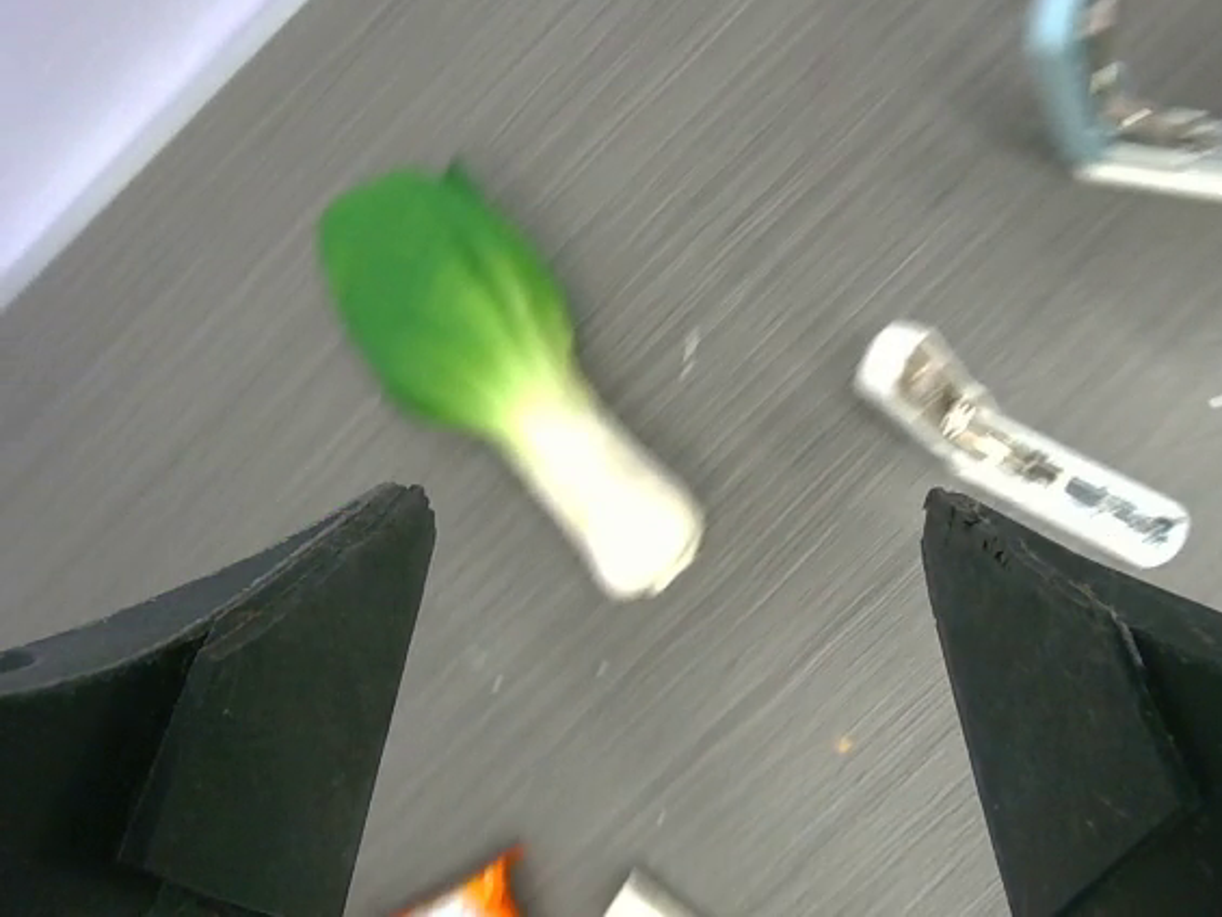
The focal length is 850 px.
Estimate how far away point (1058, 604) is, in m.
0.10
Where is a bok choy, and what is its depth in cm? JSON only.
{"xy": [455, 310], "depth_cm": 38.3}
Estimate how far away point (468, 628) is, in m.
0.43
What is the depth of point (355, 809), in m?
0.12
